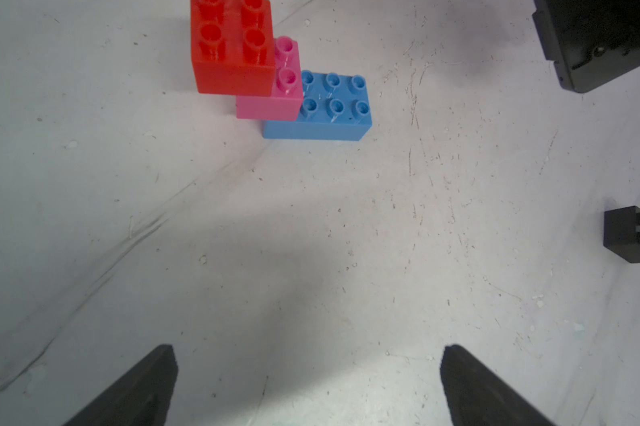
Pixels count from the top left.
Is the pink brick at <277, 107> left or right of the gripper, and by how much? Use inches.
=> 0.7 inches left
Is the light-blue brick at <336, 116> within a radius of 10 inches around the gripper fingertips? (Y/N)
=> Y
Tool tip moves 7 inches along its heading. Still short of the pink brick at <277, 107> afterwards? (Y/N)
=> N
